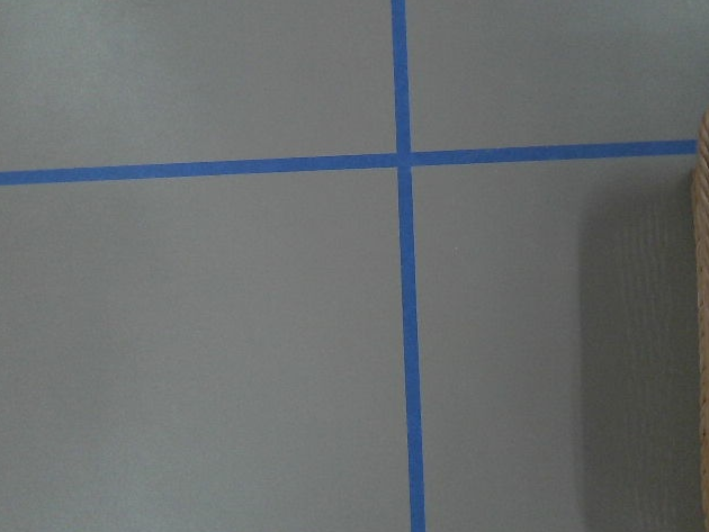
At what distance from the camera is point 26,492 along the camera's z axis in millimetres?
379

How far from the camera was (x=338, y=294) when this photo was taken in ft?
1.215

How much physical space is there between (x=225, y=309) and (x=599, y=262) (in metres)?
0.263

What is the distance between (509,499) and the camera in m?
0.359

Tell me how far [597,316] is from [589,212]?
0.237 ft

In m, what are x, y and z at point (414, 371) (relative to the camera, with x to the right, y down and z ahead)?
(0.042, 0.074, 0.366)

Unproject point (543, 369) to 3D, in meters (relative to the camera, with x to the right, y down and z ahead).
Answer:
(0.130, 0.071, 0.360)

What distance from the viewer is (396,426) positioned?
1.198ft

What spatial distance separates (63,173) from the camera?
384 mm

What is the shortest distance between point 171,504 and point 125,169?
0.245 m

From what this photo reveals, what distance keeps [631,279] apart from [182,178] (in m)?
0.323

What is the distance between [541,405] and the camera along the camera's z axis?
0.359 meters

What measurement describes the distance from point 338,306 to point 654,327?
21.7 centimetres

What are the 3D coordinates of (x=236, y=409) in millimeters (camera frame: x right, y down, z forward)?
(-84, 103, 372)

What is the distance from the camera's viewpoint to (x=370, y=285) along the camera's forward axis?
369 mm

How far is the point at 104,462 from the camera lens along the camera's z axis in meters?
0.376

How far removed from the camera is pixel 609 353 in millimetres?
357

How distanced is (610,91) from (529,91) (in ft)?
0.182
